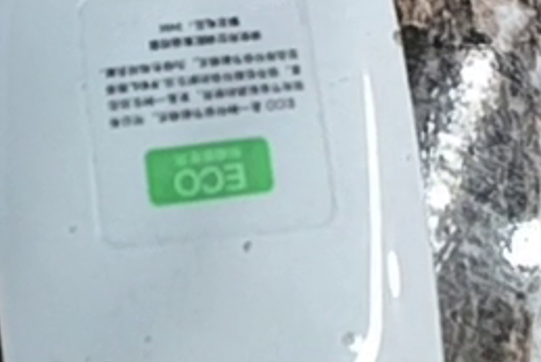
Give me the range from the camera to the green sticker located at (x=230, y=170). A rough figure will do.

8 cm.

